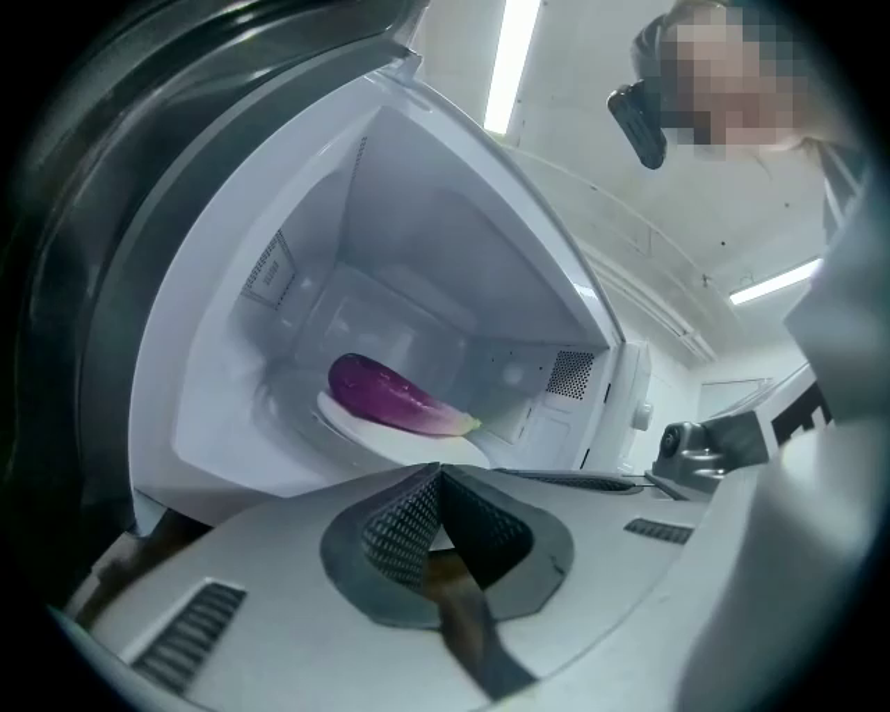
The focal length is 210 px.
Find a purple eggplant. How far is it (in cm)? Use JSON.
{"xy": [369, 390], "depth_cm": 15.2}
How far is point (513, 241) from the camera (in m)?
0.12
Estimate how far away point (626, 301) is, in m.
2.14
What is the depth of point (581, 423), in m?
0.19
